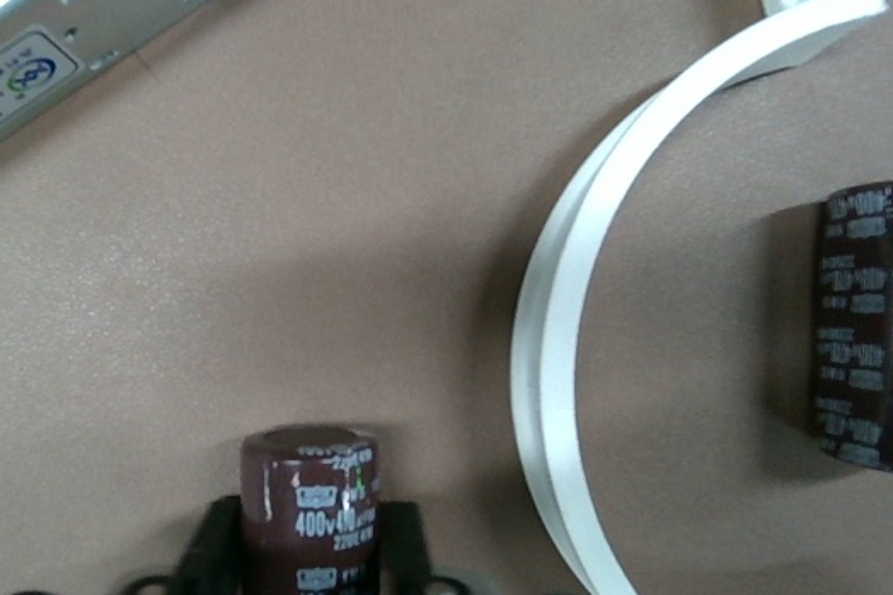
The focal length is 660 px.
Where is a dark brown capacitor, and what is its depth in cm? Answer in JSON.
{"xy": [307, 510], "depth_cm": 12.9}
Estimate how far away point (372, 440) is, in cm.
14.0
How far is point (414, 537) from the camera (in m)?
0.14
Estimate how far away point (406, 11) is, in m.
0.16
